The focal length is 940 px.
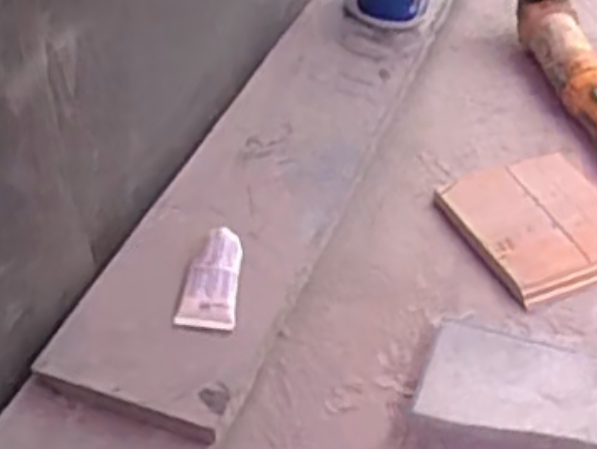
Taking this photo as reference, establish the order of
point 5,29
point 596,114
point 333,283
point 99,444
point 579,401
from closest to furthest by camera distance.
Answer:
point 5,29
point 99,444
point 579,401
point 333,283
point 596,114

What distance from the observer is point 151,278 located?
78.8 centimetres

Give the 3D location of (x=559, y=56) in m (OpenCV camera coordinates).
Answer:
(0.330, -0.214, 1.168)

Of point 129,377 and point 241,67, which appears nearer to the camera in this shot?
point 129,377

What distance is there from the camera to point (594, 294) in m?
0.905

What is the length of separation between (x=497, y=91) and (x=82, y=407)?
720mm

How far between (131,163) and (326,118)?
236 mm

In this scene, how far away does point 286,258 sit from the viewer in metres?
0.827

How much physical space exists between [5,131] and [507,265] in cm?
49.5

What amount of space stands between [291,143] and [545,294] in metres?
0.294

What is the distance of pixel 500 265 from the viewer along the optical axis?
0.921 metres

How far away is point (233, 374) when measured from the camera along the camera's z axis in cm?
73.4

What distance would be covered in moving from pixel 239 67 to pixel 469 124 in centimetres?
28.5

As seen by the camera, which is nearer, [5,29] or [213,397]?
[5,29]

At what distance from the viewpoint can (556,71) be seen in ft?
3.776

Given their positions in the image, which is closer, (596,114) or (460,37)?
(596,114)

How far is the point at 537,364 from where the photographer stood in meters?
0.812

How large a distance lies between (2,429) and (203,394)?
140 mm

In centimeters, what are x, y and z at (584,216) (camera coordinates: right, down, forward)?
(30.7, -0.9, 98.3)

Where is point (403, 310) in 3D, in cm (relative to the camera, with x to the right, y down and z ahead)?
(10.2, 8.3, 89.7)

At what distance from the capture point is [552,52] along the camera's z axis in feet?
3.860

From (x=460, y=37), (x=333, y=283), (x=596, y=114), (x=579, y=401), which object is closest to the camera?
(x=579, y=401)

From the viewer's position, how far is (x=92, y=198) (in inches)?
30.96
